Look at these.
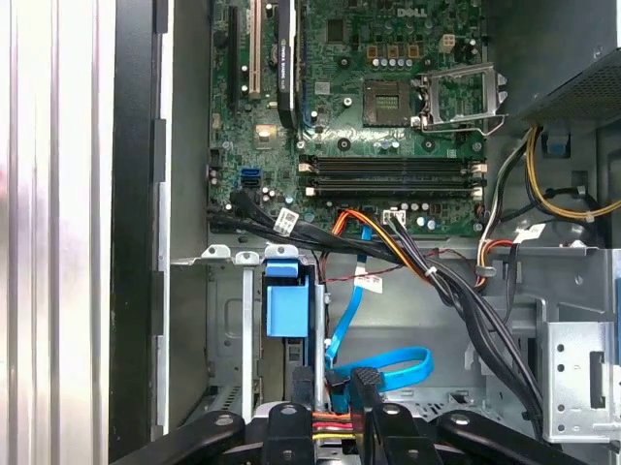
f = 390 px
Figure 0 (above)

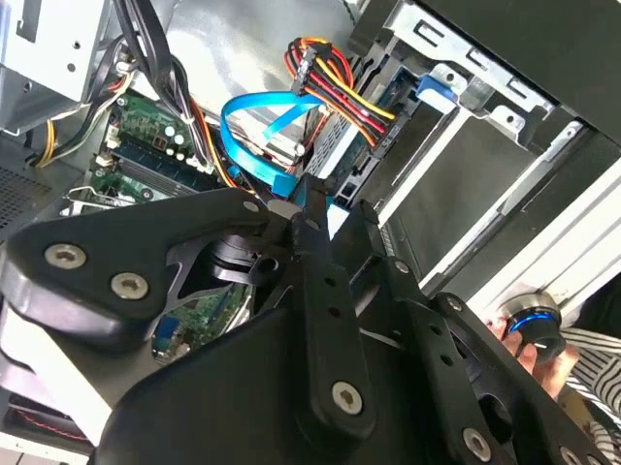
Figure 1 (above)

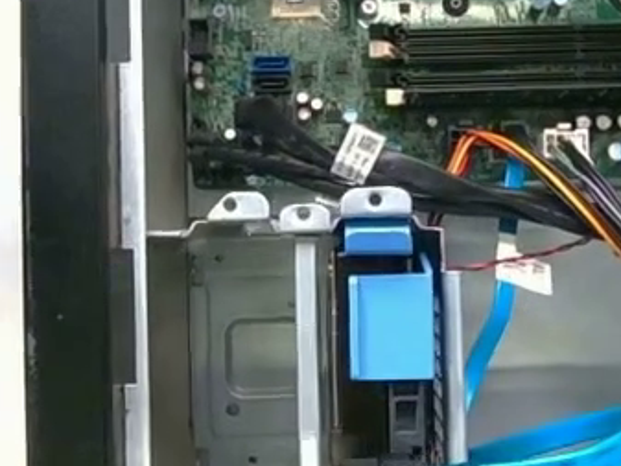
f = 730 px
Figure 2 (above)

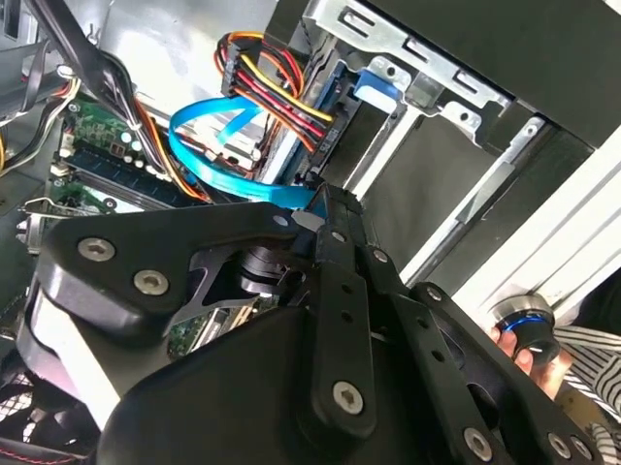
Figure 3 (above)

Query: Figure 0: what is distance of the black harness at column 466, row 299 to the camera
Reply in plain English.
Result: The black harness at column 466, row 299 is at a depth of 26.4 centimetres.
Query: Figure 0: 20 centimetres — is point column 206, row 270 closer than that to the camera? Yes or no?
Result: no
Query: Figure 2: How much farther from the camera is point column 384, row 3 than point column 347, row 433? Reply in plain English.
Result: The depth of point column 384, row 3 exceeds that of point column 347, row 433 by 13.5 centimetres.
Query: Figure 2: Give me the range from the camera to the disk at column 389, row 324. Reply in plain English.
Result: Measured from the camera, the disk at column 389, row 324 is 18.1 centimetres away.
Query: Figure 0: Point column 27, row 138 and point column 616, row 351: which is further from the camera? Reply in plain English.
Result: Of point column 27, row 138 and point column 616, row 351, the more distant from the viewpoint is point column 27, row 138.
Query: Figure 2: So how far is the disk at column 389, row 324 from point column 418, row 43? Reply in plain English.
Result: The real-world distance between the disk at column 389, row 324 and point column 418, row 43 is approximately 17.0 centimetres.
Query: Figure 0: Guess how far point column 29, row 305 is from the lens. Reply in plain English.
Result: The range from the camera to point column 29, row 305 is 36.3 centimetres.
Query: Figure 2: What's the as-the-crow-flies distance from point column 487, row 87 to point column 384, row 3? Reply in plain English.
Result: distance from point column 487, row 87 to point column 384, row 3 is roughly 6.3 centimetres
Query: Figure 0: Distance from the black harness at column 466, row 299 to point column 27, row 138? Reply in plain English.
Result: A straight line from point column 27, row 138 to the black harness at column 466, row 299 would be 41.8 centimetres long.
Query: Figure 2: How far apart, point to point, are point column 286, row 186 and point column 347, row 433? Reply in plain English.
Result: A string stretched from point column 286, row 186 to point column 347, row 433 would measure 15.4 centimetres.
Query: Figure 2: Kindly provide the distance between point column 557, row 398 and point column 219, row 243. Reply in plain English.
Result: The actual distance between point column 557, row 398 and point column 219, row 243 is close to 17.1 centimetres.
